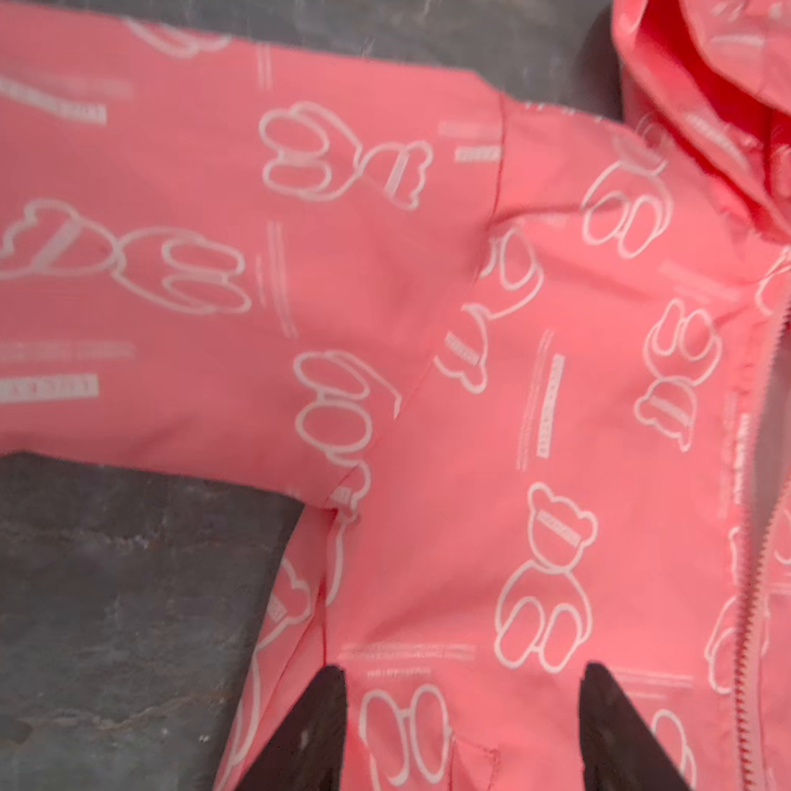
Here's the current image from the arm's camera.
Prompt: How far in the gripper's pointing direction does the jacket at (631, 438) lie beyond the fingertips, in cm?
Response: 13.7 centimeters.

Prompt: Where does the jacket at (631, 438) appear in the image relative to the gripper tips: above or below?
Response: Above.

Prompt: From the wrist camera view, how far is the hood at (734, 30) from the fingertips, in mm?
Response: 322 millimeters.

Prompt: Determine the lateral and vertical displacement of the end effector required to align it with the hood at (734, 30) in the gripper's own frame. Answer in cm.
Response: 14.5 centimeters to the right, 13.0 centimeters up.

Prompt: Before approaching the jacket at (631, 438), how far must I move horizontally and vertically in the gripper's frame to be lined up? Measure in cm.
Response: 7.9 centimeters to the right, 2.8 centimeters down.

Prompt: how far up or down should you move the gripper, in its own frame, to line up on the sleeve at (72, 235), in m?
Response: 0.061 meters up.

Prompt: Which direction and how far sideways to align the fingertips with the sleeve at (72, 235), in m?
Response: 0.115 meters to the left.

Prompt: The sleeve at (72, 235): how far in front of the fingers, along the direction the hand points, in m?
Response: 0.098 meters.

